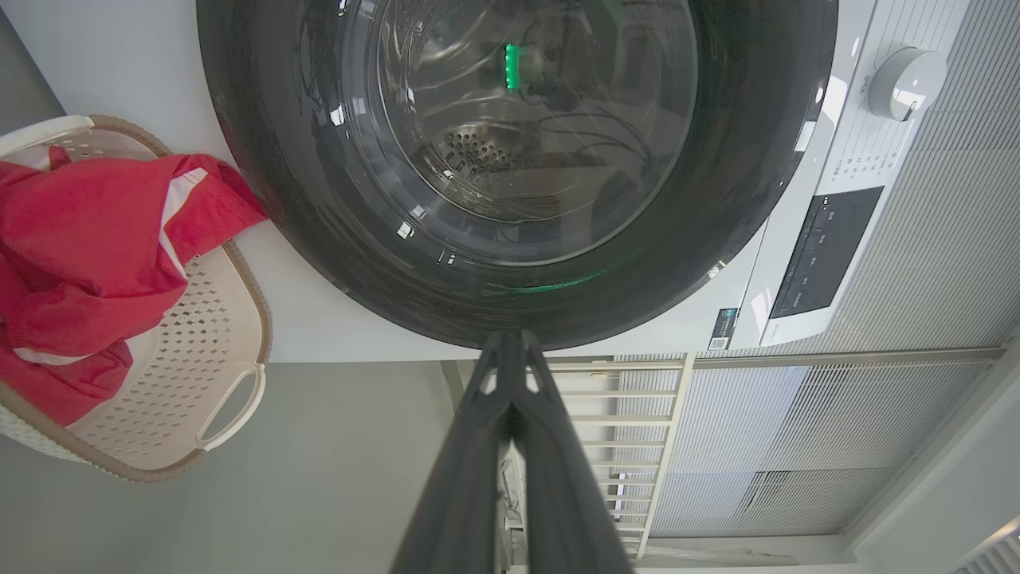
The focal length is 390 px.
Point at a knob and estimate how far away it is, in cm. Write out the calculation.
Location: (908, 80)
Edges: (895, 120), (919, 48)
Size in the image = √((919 − 895)² + (120 − 48)²) = 76 px
Physical size ≈ 5.4 cm
Depth = focal length × physical size ÷ size in the image = 390 × 5.4 ÷ 76 = 27.7 cm
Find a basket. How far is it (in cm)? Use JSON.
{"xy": [139, 437], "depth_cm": 35.6}
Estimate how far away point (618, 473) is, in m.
1.860
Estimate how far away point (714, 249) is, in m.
0.346
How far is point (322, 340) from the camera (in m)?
0.497
